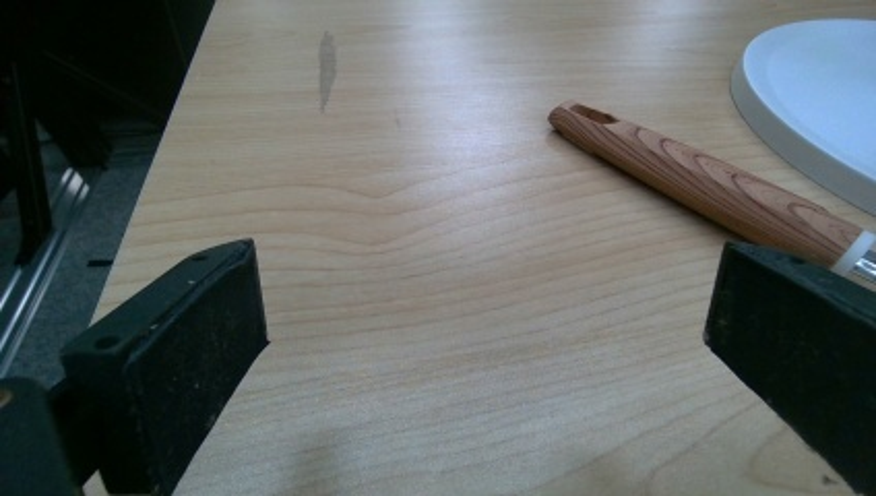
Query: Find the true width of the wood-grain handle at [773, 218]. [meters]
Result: Around 0.020 meters across.
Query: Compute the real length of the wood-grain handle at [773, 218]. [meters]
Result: It comes to about 0.117 meters.
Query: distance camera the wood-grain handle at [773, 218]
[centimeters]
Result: Maybe 14.8 centimeters.
